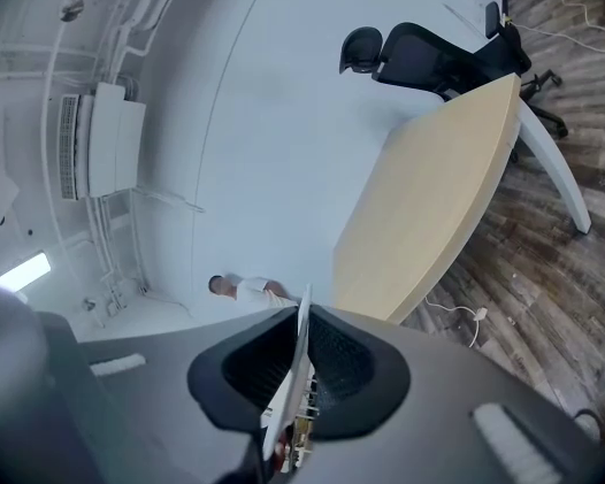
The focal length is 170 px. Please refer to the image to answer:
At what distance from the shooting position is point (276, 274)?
1710 mm

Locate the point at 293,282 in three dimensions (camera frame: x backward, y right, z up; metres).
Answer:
(-1.711, -0.085, -0.398)

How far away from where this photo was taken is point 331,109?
101.2cm

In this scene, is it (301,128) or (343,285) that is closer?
(343,285)

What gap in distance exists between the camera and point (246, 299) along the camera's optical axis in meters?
1.666

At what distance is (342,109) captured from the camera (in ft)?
3.275

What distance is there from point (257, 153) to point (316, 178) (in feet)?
1.716

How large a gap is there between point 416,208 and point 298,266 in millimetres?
1265

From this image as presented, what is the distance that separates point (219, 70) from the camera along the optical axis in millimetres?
992

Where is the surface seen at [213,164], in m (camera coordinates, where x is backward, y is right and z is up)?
(-1.368, -0.802, 0.672)

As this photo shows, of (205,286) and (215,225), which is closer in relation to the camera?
(215,225)

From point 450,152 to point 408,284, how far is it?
0.370 meters

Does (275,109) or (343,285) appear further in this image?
(275,109)

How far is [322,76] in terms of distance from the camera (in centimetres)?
91.4

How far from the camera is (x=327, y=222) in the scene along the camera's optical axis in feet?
4.499

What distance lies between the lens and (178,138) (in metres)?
1.317

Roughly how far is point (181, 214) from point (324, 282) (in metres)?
1.669
